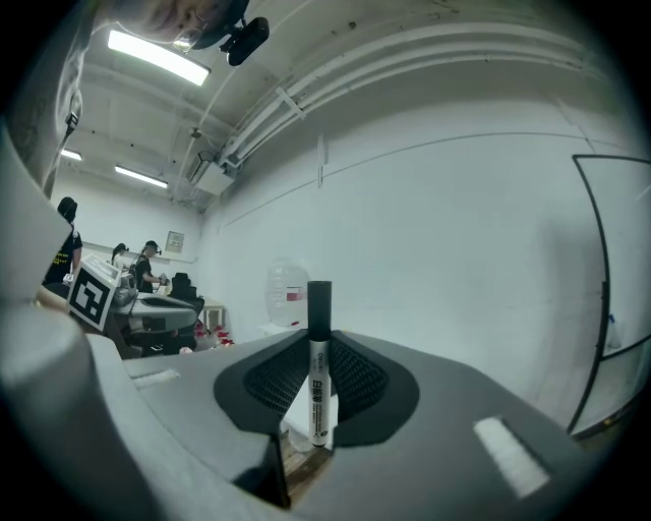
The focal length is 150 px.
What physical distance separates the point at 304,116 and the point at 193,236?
4.421 metres

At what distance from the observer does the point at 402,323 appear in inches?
29.74

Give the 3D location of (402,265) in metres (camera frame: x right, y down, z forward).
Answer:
(0.425, 0.035, 0.803)

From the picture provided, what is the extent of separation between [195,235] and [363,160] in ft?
15.761

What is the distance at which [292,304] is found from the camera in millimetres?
1032

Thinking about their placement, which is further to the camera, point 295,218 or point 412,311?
point 295,218

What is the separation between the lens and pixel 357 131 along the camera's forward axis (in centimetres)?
109.9

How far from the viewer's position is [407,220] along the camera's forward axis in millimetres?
814

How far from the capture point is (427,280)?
715 millimetres

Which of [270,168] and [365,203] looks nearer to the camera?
[365,203]

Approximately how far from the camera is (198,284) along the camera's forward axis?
309.8 cm

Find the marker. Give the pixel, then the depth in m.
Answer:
[321, 378], 0.101 m

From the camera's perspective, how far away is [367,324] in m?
0.866

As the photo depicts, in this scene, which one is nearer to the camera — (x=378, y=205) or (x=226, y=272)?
(x=378, y=205)

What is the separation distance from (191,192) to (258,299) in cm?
345.6

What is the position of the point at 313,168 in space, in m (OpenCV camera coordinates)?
(-0.113, -0.853, 1.328)

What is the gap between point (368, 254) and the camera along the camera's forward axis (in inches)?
36.46

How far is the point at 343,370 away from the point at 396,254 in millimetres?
841
